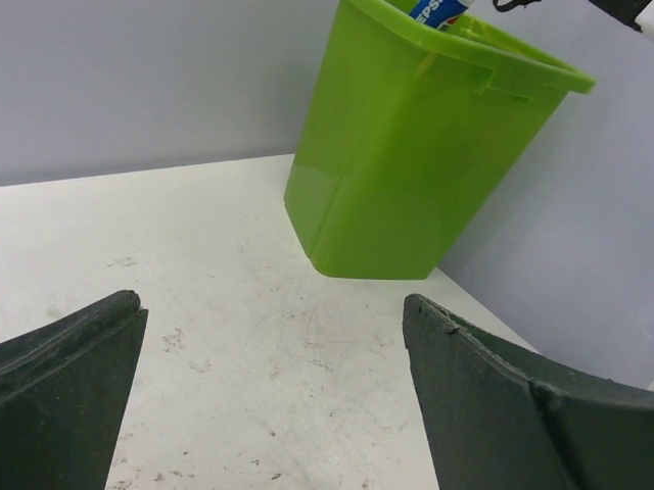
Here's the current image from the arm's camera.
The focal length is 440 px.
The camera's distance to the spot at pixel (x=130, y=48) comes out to 0.618 m.
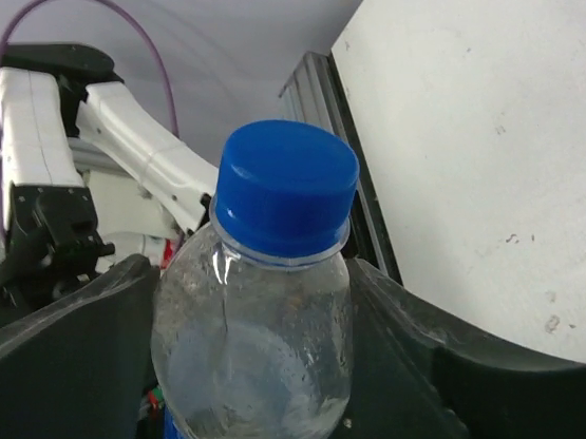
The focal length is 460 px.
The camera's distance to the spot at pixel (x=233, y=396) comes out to 0.113 m.
